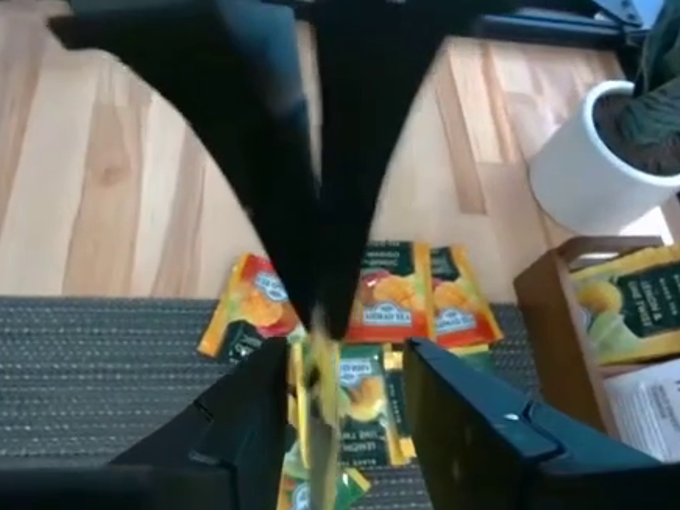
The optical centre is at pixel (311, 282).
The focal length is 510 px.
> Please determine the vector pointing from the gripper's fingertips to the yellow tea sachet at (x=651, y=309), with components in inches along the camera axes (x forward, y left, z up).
(8.3, -8.2, -0.1)
